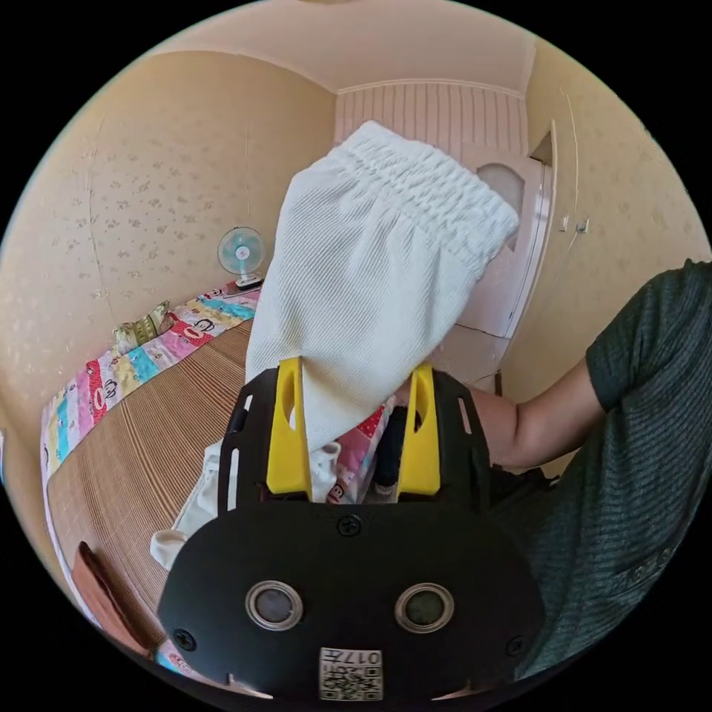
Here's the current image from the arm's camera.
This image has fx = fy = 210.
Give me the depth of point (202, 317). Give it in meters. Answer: roughly 1.271 meters
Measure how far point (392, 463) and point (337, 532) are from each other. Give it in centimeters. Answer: roughly 74.7 centimeters
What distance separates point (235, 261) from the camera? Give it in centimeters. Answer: roughly 151.9 centimeters
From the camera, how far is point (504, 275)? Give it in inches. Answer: roughly 84.1 inches
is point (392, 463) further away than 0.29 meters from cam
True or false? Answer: true
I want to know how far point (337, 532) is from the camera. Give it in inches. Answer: roughly 1.7 inches
